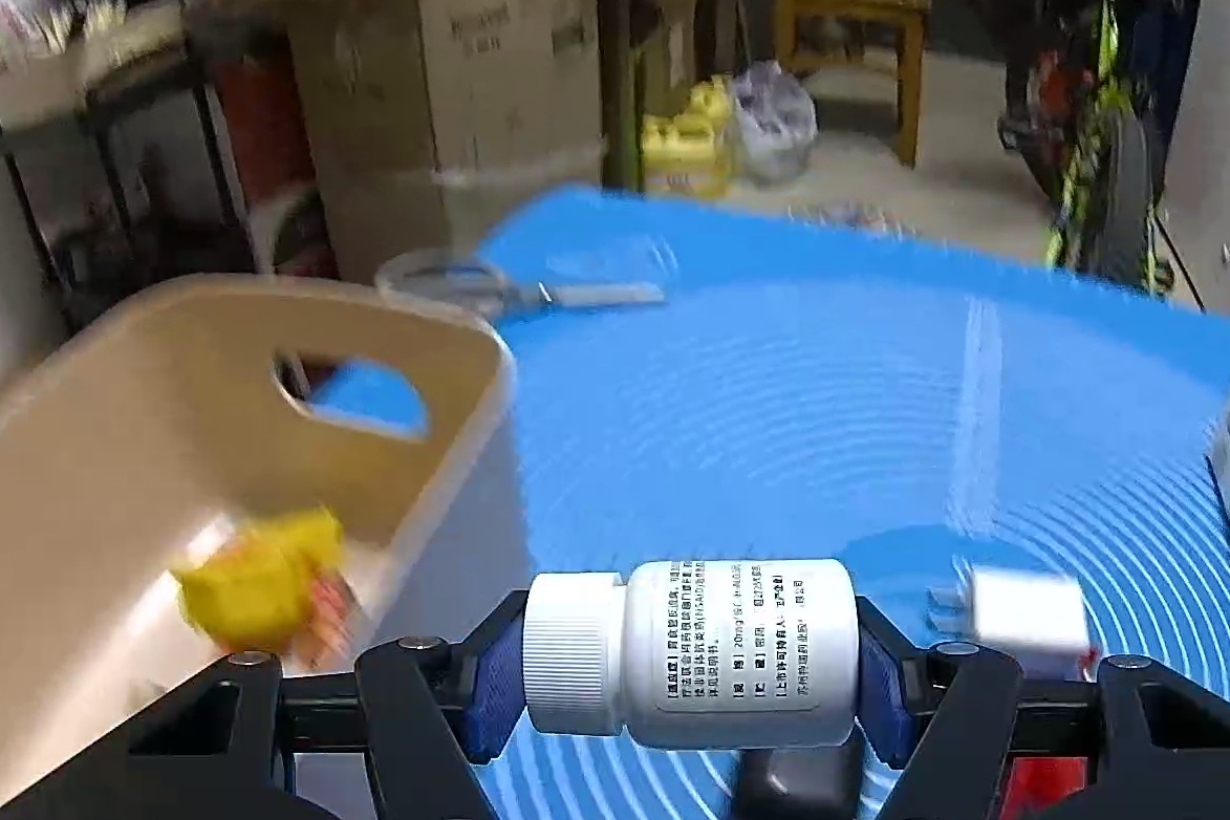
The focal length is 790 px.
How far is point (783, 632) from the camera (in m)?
0.115
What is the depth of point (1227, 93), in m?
1.260
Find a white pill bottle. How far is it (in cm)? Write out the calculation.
Pixel: (693, 654)
Edges: (522, 658), (858, 652)
Size in the image = sqrt((858 - 522)^2 + (658 - 652)^2) = 336 px
Actual size ≈ 5.1 cm
Distance from the camera = focal length * actual size / size in the image = 790 * 5.1 / 336 = 12.0 cm
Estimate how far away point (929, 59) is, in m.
2.721
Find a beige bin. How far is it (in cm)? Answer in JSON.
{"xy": [122, 453], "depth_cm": 27.9}
